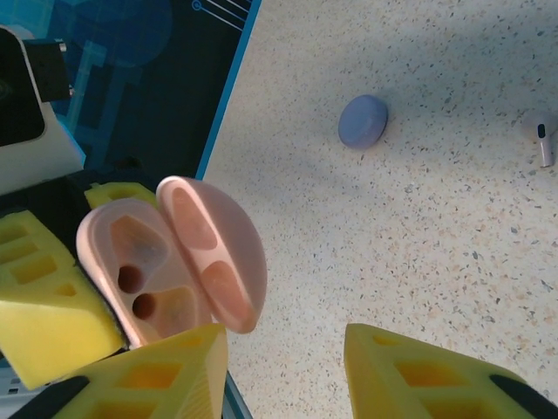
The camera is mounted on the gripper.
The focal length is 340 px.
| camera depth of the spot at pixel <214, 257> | 93 mm |
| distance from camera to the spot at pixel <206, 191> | 91 mm |
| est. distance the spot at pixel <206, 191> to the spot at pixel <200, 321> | 38 mm |
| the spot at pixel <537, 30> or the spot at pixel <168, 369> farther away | the spot at pixel <537, 30> |
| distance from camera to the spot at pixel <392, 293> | 257 mm |
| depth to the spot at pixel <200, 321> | 99 mm |
